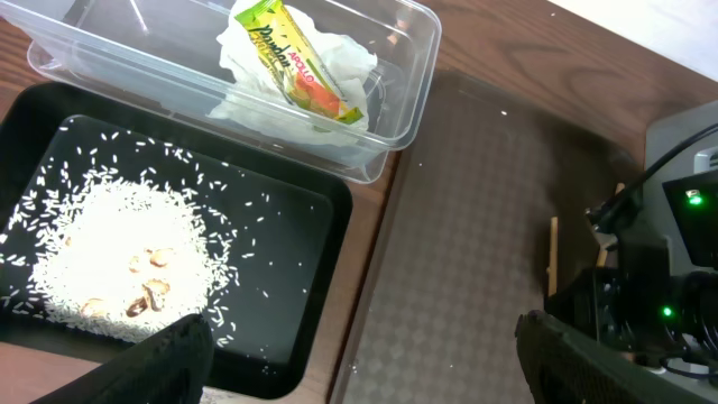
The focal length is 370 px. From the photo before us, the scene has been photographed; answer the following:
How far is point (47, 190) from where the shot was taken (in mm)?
300

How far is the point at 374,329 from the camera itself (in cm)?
34.2

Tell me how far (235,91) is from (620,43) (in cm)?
53.3

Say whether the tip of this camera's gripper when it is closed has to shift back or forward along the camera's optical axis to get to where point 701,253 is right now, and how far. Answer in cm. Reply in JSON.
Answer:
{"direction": "forward", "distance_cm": 13.2}

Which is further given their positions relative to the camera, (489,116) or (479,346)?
(489,116)

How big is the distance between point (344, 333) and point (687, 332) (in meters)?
0.256

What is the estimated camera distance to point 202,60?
0.354 meters

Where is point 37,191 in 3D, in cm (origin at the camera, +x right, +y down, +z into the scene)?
(-26.8, -0.9, 29.8)

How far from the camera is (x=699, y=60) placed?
0.512 m

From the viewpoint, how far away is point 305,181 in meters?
0.347

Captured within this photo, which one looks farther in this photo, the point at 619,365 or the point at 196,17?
the point at 196,17

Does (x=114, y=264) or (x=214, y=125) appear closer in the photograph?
(x=114, y=264)

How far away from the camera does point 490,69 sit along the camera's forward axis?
439 millimetres

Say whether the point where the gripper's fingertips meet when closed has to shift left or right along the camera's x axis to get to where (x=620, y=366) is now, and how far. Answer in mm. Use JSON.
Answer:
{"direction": "right", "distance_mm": 47}

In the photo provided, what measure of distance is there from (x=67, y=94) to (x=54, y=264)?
0.138 meters

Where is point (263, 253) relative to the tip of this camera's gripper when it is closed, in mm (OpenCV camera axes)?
(-89, 12, 237)

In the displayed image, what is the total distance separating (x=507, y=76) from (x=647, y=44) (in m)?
0.245

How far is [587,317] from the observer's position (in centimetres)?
28.9

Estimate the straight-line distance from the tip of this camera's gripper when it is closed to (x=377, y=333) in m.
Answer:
0.263

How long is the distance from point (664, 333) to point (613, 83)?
361 mm

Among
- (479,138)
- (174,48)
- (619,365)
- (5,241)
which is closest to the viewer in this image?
(619,365)

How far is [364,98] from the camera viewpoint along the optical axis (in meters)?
0.348

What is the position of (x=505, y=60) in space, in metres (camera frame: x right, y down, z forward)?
(0.177, -0.176, 0.447)

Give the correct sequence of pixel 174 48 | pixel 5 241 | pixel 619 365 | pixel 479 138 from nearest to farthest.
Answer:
pixel 619 365 → pixel 5 241 → pixel 174 48 → pixel 479 138

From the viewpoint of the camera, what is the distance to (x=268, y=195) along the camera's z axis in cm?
34.3

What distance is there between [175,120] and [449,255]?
289mm

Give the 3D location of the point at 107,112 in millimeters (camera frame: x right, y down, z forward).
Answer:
(-222, -78, 314)
